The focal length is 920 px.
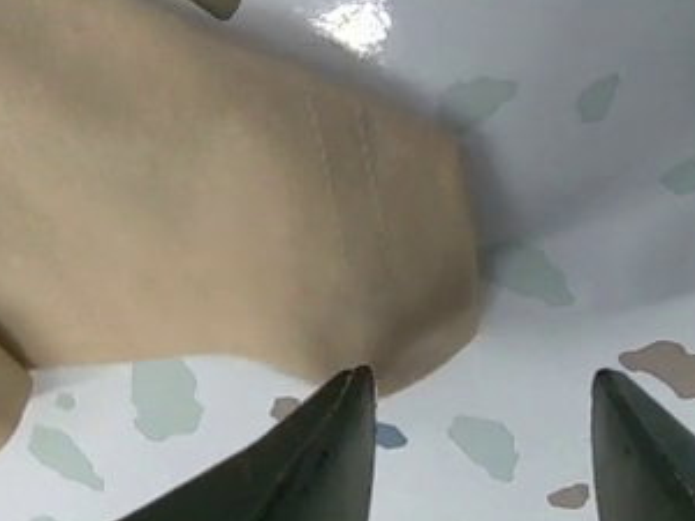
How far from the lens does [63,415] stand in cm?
20.7

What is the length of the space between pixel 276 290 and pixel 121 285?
0.030 metres

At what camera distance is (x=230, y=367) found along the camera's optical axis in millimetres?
187

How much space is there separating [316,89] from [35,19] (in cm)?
4.1

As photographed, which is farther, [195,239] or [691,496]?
[195,239]

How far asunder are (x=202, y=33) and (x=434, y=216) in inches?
1.75

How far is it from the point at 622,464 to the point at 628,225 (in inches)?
1.91

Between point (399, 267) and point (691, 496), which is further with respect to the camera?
point (399, 267)

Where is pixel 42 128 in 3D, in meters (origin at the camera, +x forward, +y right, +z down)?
(0.148, -0.046, -0.020)

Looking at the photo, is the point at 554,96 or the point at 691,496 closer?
the point at 691,496

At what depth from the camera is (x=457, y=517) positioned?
0.203 m

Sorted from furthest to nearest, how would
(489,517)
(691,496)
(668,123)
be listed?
(489,517) → (668,123) → (691,496)

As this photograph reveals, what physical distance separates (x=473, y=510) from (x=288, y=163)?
9.8cm

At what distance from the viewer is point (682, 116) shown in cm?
13.4

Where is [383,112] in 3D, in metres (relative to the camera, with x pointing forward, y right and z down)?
(0.141, 0.006, -0.023)

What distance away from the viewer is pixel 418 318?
0.517 ft

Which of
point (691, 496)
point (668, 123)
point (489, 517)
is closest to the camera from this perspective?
point (691, 496)

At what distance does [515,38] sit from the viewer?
0.434 feet

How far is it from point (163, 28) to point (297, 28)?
1.9 cm

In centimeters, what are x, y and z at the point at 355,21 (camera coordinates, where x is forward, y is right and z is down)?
(13.7, 0.2, -3.5)

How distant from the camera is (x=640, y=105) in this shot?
13.4 cm

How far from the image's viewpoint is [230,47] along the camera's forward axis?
142mm

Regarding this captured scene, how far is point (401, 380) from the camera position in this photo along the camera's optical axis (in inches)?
6.84
